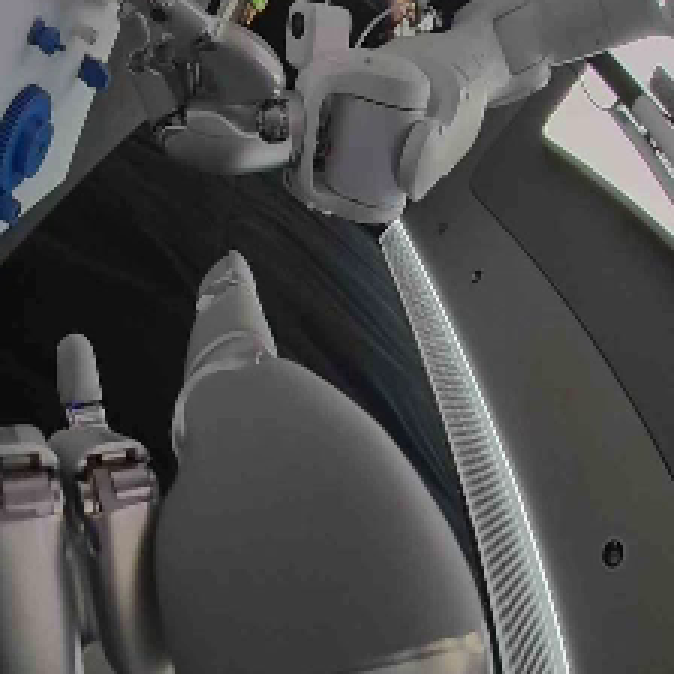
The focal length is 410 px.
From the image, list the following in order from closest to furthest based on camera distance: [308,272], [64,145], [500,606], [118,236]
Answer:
[64,145], [118,236], [500,606], [308,272]

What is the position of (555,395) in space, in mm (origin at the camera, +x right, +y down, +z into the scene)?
(1013, 186, 1792)

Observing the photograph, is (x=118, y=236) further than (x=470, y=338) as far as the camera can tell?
No

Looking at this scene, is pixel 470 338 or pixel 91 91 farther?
pixel 470 338

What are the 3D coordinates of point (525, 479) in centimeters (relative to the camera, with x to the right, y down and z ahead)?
(85.0, 46.7, 170.9)

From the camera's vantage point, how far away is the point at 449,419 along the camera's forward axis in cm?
208.7

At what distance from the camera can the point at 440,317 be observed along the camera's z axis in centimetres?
252.8

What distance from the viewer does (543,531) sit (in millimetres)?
1537

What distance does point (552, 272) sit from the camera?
208.7cm

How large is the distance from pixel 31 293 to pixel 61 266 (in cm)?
11.6

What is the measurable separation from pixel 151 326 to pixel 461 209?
253.7 cm

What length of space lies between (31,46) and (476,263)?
2.631 metres

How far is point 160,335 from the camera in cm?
88.8

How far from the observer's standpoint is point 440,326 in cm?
249.8

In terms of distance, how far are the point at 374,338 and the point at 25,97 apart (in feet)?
6.354

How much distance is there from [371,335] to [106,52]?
182.9cm

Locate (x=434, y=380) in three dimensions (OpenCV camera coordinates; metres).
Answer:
(0.542, 0.182, 2.254)

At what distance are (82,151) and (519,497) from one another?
1.743 metres

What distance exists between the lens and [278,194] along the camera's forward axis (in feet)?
7.187

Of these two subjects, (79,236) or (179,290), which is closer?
(79,236)

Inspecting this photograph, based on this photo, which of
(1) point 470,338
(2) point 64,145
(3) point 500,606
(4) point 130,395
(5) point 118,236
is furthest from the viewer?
(1) point 470,338

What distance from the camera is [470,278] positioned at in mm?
2559

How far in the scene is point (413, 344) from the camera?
8.558 feet
